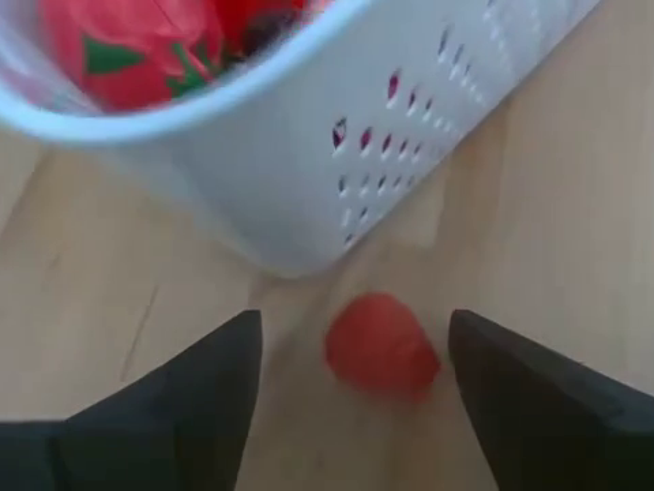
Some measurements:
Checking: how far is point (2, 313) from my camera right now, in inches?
5.5 inches
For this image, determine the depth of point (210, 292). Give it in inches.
5.2 inches
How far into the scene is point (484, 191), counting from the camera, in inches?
5.2 inches
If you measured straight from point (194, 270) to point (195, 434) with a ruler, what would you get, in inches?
3.1 inches
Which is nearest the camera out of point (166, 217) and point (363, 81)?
point (363, 81)
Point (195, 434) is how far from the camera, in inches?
2.5 inches
